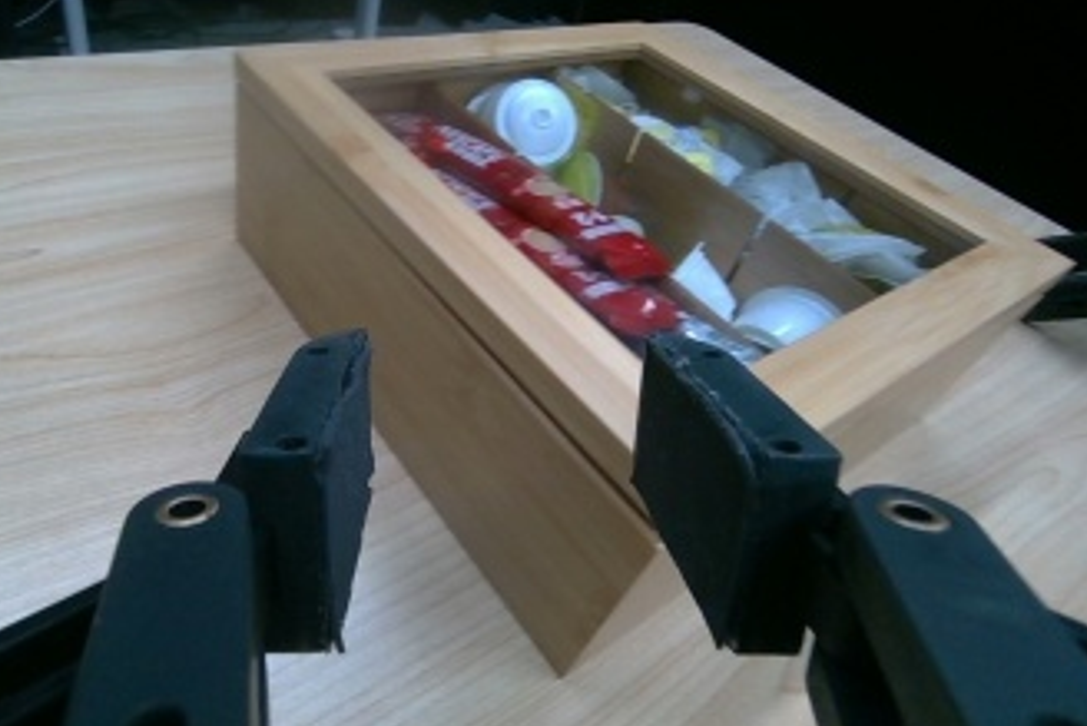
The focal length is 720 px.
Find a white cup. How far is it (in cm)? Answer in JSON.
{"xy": [521, 107], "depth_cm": 30.7}
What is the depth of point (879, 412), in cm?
22.7
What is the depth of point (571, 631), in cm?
19.7
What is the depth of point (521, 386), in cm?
18.4
